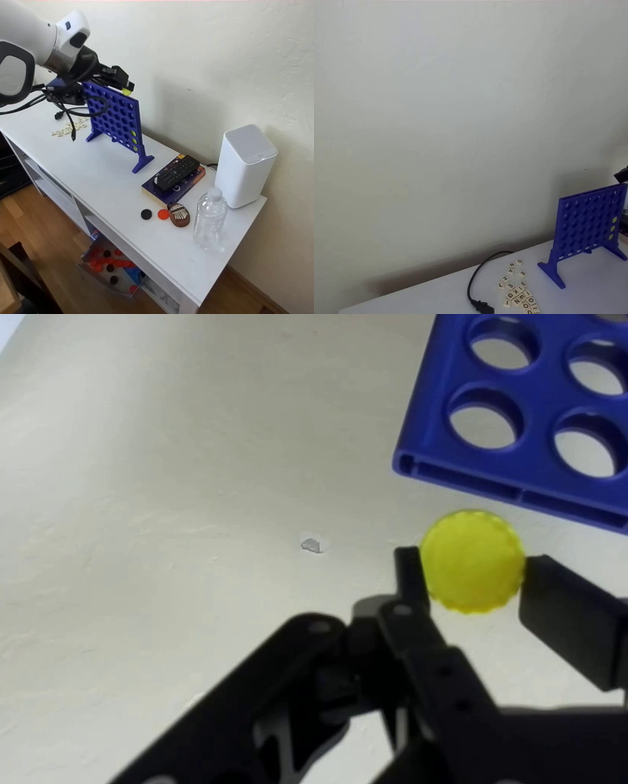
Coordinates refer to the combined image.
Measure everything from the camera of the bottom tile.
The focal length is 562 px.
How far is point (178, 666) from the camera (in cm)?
32.2
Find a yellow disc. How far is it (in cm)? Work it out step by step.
Pixel: (471, 560)
Edges: (463, 510), (483, 612)
Size in the image = √((483 - 463)² + (612 - 510)²) = 104 px
Actual size ≈ 3.0 cm
Depth = focal length × actual size / size in the image = 562 × 3.0 / 104 = 16.2 cm
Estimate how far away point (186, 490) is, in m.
0.364
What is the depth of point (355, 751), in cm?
31.4
